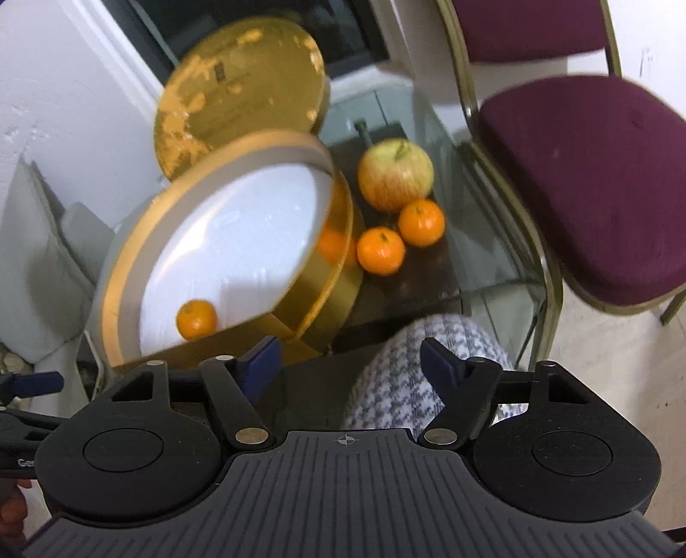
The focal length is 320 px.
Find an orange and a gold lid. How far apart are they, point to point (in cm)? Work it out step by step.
Orange: pixel (380, 245), depth ≈ 27.8 cm
Gold lid: pixel (256, 74), depth ≈ 44.7 cm
Offset in the image plane ≈ 35.9 cm
Depth offset = 44.7 - 27.8 = 16.9 cm
Distance = √(offset in the image plane² + depth offset²) = √(35.9² + 16.9²) = 39.7 cm
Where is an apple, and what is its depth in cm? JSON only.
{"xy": [394, 171], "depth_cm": 30.2}
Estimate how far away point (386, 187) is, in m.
0.304
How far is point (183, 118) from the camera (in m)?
0.477
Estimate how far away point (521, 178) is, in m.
0.351
